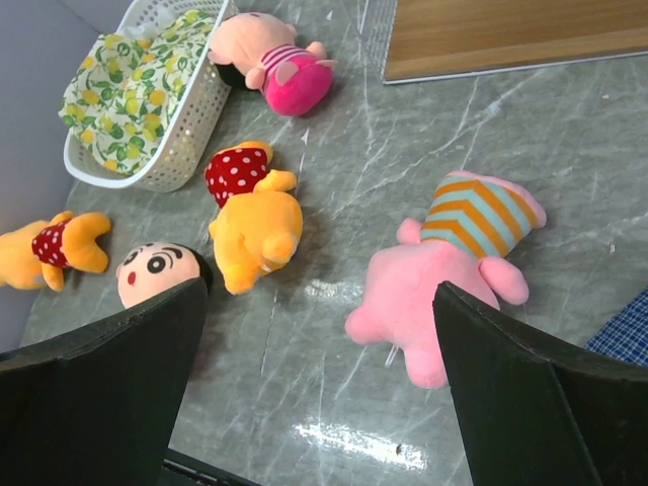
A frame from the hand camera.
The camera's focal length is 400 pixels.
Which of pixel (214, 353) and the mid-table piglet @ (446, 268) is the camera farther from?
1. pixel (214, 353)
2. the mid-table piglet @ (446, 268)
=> 1.
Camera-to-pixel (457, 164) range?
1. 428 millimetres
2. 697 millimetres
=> 1.
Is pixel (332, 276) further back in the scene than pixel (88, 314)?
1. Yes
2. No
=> 2.
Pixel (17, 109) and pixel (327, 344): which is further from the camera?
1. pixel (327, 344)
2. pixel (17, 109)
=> 2.
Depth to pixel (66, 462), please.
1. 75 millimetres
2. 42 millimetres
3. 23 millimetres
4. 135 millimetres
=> 1.
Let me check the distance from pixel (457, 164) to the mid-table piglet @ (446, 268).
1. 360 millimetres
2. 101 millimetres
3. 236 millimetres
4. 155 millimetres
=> 4.
